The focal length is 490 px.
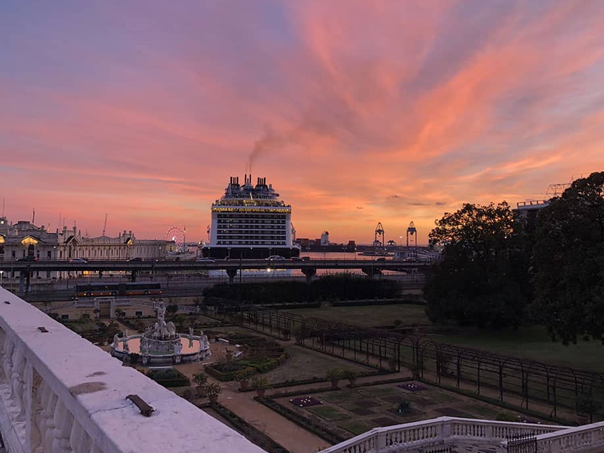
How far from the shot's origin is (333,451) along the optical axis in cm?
1437

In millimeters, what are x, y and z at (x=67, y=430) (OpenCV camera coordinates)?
(-1786, 1548, 3702)

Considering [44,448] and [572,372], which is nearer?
[44,448]

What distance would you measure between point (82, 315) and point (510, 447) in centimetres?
4335

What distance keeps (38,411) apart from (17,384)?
1.02 meters

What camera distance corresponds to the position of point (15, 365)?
5334 mm

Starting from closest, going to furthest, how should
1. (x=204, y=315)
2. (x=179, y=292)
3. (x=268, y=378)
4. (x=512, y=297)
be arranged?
(x=268, y=378), (x=512, y=297), (x=204, y=315), (x=179, y=292)

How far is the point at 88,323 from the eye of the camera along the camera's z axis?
148ft

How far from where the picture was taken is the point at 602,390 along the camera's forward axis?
24.3m

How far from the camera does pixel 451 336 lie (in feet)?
140

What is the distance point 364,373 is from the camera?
2856cm

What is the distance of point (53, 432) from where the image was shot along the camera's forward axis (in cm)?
398

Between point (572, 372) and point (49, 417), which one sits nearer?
point (49, 417)

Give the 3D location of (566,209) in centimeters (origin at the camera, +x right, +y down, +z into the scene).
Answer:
(1399, -89, 2629)

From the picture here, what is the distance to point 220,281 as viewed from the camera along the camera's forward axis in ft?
244

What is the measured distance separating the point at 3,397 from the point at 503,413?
20.9m

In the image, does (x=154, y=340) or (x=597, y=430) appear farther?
(x=154, y=340)

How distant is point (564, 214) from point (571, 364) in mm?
10479

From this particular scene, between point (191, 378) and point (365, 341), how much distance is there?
16.8m

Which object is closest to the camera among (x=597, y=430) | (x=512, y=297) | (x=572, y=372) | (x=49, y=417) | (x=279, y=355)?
(x=49, y=417)

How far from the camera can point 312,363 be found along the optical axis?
1252 inches

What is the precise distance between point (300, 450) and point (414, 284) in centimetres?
6391

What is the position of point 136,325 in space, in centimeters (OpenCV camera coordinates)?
(-1492, 899, 4410)
